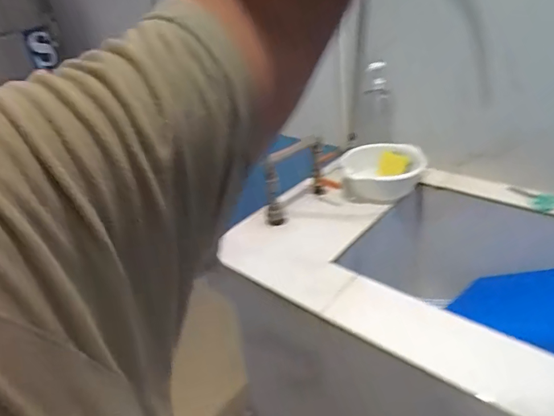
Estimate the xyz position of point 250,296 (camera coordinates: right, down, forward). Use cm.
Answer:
(-5.2, 17.5, 81.6)

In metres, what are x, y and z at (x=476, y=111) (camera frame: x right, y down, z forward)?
(0.507, -0.246, 1.052)

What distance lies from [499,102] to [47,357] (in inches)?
44.19

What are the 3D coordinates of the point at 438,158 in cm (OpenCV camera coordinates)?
(43.8, -13.5, 112.2)

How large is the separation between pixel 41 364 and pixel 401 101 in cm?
110.9

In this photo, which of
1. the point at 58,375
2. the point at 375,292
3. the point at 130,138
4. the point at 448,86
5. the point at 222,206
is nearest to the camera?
the point at 58,375

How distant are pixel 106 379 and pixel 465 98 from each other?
3.591ft

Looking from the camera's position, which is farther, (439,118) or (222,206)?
(439,118)

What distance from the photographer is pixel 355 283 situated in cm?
78.6

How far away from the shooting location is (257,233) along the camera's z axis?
0.99 m

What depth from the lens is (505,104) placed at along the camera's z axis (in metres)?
1.02

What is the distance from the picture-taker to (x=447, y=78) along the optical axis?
3.429ft

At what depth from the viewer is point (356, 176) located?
100.1 cm

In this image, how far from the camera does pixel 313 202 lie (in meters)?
1.08

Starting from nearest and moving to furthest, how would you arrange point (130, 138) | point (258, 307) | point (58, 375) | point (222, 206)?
point (58, 375) < point (130, 138) < point (222, 206) < point (258, 307)

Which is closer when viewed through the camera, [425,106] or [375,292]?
[375,292]

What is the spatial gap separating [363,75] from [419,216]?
41.0 cm

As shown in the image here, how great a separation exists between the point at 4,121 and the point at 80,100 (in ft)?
0.09

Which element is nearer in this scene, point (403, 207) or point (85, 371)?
point (85, 371)

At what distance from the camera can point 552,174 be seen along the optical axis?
989 millimetres

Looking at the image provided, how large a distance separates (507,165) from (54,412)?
1.13 metres

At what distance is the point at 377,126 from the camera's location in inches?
46.05

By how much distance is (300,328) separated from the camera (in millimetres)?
785
